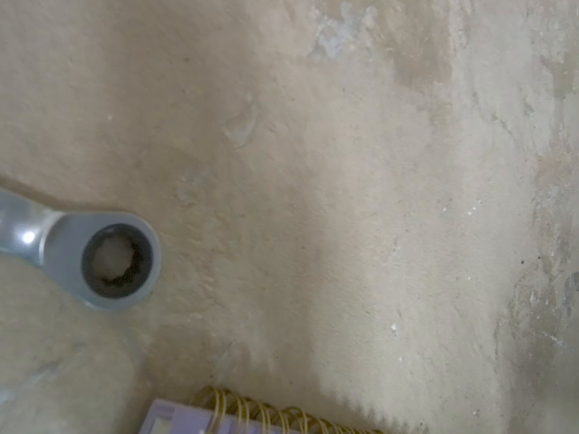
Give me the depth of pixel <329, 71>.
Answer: About 10.3 centimetres.
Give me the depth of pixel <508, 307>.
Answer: About 17.3 centimetres.
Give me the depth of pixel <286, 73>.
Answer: About 9.4 centimetres.
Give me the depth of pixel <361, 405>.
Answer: About 12.5 centimetres.
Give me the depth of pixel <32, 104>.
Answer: About 5.8 centimetres.
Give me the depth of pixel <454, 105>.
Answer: About 14.3 centimetres.
